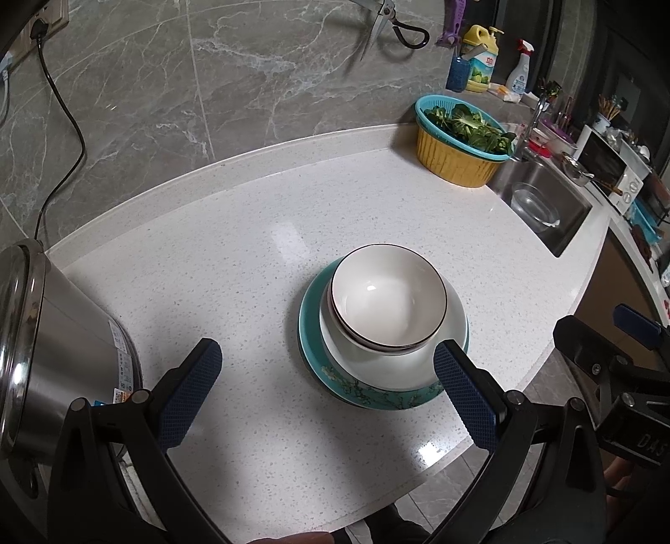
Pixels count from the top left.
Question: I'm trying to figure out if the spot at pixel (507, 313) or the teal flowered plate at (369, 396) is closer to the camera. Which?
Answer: The teal flowered plate at (369, 396) is nearer.

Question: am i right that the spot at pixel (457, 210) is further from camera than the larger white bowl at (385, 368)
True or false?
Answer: true

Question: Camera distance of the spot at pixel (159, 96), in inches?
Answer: It's about 12.1 in away.

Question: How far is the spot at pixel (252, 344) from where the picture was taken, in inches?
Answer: Somewhere near 12.6 in.

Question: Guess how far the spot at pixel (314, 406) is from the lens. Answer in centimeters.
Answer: Around 28.1 cm.

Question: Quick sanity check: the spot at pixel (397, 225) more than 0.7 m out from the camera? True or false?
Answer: false

